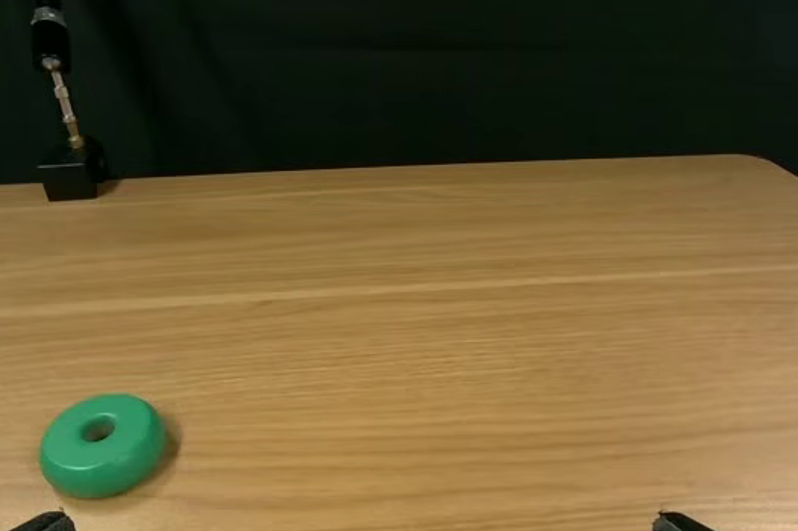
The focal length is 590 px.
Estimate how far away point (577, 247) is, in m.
0.464
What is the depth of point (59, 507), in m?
0.274
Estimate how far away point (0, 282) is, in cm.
43.8
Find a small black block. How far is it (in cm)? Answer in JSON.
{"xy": [71, 173], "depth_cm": 54.4}
